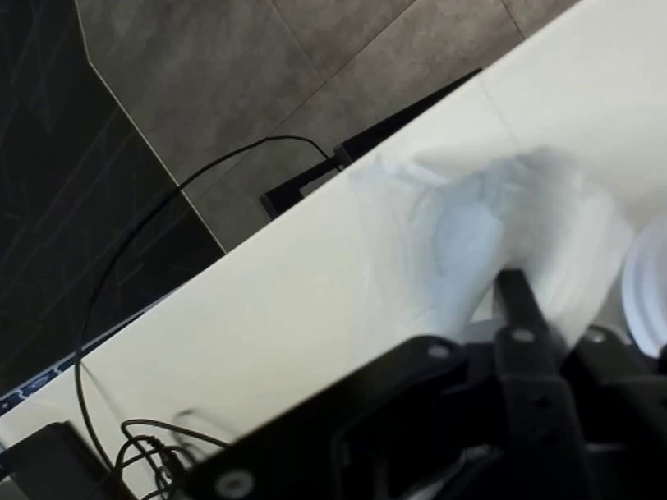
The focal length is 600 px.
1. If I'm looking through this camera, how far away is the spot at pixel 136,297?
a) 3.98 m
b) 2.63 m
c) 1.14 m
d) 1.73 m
b
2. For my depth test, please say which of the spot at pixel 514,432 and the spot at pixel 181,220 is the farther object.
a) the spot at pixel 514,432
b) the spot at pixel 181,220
b
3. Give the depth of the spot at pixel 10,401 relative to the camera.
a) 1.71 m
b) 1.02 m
b
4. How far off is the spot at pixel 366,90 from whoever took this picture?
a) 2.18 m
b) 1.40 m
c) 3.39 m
b
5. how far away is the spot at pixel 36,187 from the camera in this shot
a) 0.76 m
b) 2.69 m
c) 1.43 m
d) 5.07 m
b
